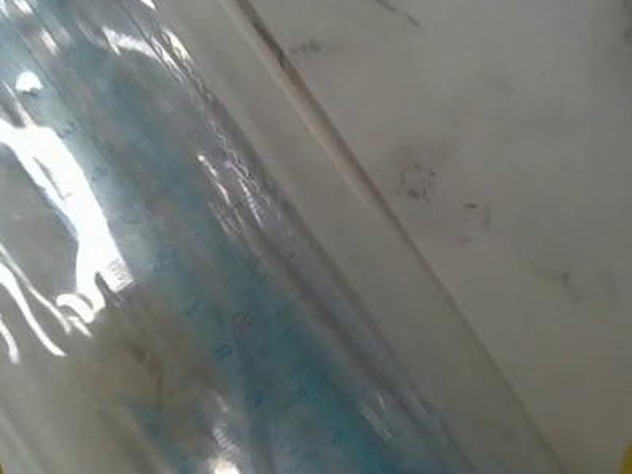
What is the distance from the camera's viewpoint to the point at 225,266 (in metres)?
0.118

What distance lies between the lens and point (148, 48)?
0.380ft

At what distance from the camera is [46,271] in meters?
0.122

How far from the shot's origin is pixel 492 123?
0.111 m

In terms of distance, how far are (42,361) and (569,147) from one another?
0.108 meters

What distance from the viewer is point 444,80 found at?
111 millimetres

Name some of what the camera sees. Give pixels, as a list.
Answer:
- clear plastic sleeve (195, 288)

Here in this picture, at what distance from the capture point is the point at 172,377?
0.121 m

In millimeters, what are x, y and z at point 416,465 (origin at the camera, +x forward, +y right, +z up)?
(118, 19, -43)

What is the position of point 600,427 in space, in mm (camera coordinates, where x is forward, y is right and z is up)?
(114, 51, -34)

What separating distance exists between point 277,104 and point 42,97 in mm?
46

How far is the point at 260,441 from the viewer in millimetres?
121

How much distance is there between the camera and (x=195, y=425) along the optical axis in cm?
12.2

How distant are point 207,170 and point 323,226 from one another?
0.024m

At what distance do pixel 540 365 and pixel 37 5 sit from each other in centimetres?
11.5
